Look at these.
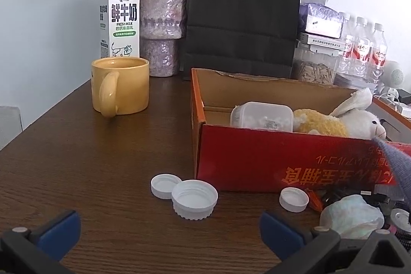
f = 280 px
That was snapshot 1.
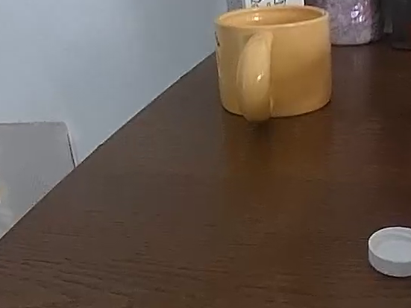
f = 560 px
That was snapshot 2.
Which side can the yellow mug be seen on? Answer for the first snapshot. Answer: left
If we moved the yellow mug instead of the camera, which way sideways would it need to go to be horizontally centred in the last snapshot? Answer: left
